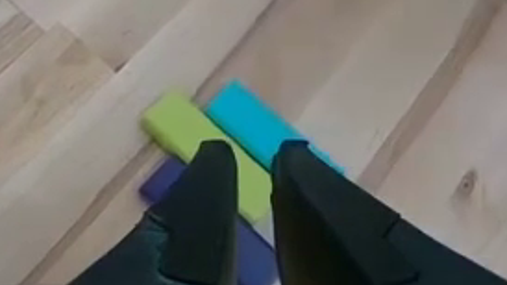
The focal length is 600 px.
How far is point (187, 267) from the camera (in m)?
0.062
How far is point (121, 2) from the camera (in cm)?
33.7
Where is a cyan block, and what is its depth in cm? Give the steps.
Location: (239, 111)
Edge pixels: (255, 160), (288, 122)
Size in pixels = sqrt((288 - 255)^2 + (160 - 122)^2) = 50 px
Physical size: about 2.6 cm
Distance = focal length * physical size / size in pixels = 600 * 2.6 / 50 = 31.2 cm
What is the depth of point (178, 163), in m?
0.295
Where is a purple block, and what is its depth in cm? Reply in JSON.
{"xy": [256, 252], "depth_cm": 28.2}
